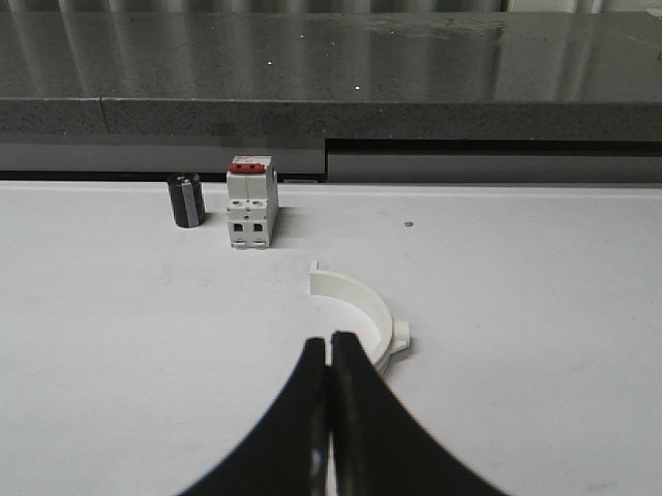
viewer distance to point (552, 320): 37.4 cm
measured depth of point (421, 256): 44.8 cm
closer to viewer point (280, 91) vs point (377, 243): Point (377, 243)
point (283, 437) camera distance: 7.4 cm
point (513, 406) distance to camera: 30.9 cm
point (23, 146) camera distance: 57.5 cm
straight-line distance point (377, 243) to point (421, 256): 4.3 cm
